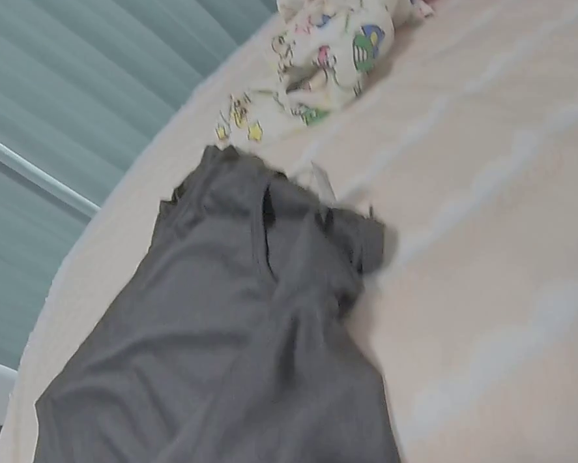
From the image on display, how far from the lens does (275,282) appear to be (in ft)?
0.707

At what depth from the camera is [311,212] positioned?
19.7cm

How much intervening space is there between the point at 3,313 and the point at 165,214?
2.165m

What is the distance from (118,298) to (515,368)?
0.455 meters

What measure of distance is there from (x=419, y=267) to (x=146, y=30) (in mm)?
1653

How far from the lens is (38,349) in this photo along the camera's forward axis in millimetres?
821

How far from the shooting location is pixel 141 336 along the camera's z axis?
30.9 centimetres

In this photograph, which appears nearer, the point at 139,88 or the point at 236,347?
the point at 236,347

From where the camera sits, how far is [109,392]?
29.8 centimetres

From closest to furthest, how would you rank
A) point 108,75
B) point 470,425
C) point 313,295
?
point 470,425 < point 313,295 < point 108,75

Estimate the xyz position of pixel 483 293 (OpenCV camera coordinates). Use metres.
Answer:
(0.080, 0.022, 0.126)

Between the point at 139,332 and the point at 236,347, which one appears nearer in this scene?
the point at 236,347

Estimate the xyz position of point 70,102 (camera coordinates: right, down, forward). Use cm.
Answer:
(-98.2, -63.2, 140.6)

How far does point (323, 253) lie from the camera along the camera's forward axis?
0.176 m

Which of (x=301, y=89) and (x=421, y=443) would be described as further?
(x=301, y=89)

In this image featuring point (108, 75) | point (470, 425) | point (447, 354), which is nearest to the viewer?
point (470, 425)

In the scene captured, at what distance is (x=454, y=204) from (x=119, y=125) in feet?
5.556

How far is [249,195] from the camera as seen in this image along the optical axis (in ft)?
0.907

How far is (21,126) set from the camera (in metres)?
1.369

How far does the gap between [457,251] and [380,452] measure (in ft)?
0.315

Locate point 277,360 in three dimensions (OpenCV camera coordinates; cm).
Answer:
(-0.6, 6.2, 15.5)

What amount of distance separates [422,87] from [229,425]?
0.270 m

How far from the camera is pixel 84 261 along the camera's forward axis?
90.7cm
